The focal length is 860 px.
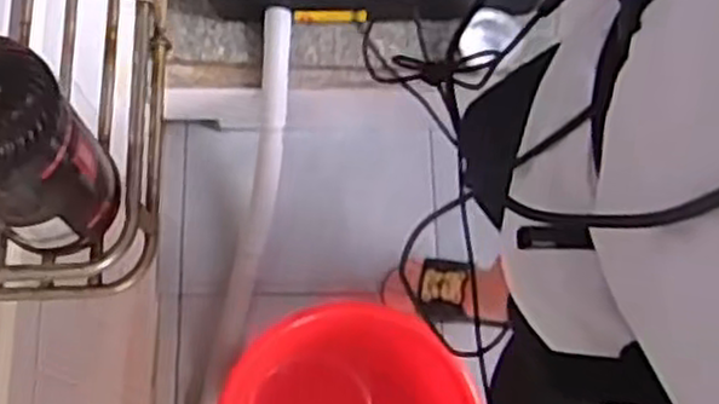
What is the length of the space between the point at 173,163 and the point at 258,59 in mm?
217

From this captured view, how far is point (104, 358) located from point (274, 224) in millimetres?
412

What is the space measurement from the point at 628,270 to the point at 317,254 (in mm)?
961

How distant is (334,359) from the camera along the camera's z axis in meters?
1.060

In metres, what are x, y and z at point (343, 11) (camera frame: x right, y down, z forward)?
(-0.024, -0.275, 1.239)

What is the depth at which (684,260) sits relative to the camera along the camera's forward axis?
0.307 m

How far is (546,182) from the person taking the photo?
0.488 meters

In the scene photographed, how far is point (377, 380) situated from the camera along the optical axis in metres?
1.057

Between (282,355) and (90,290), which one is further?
(282,355)

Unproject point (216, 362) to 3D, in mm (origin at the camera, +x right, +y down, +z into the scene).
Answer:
(-212, 237, 1274)

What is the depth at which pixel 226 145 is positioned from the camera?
134.6 cm

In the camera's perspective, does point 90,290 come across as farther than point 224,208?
No

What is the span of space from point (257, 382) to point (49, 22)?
620 millimetres

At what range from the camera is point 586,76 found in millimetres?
495

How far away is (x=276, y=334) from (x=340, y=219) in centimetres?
31.2

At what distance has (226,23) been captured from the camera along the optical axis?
125.8 cm

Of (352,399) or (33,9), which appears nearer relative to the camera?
(33,9)

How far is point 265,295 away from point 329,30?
40.9 centimetres

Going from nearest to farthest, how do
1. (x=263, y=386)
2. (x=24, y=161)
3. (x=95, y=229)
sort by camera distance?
(x=24, y=161), (x=95, y=229), (x=263, y=386)

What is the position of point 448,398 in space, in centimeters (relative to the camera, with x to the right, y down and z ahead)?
(10.4, 23.3, 105.0)

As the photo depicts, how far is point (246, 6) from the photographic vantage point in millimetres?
1216

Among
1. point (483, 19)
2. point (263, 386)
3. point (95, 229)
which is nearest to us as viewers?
point (95, 229)

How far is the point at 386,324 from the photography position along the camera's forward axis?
1.046 meters
